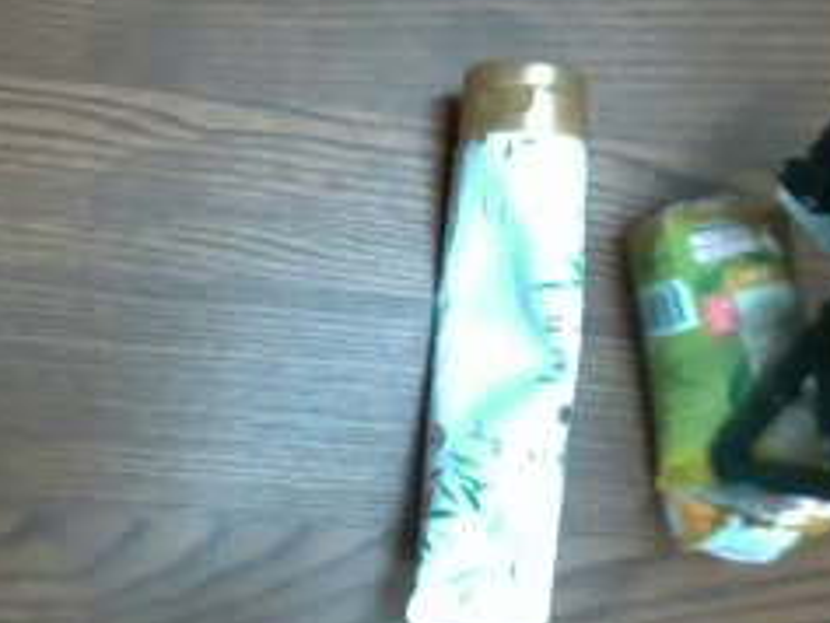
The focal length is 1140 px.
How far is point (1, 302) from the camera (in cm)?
41.8
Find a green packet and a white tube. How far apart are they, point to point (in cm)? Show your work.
Green packet: at (716, 292), depth ≈ 41.8 cm
White tube: at (513, 278), depth ≈ 41.9 cm
Difference across the image ≈ 7.5 cm
Depth difference = 41.9 − 41.8 = 0.1 cm
Total distance = √(difference across the image² + depth difference²) = √(7.5² + 0.1²) = 7.5 cm
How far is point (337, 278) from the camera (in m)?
0.45
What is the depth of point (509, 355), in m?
0.42
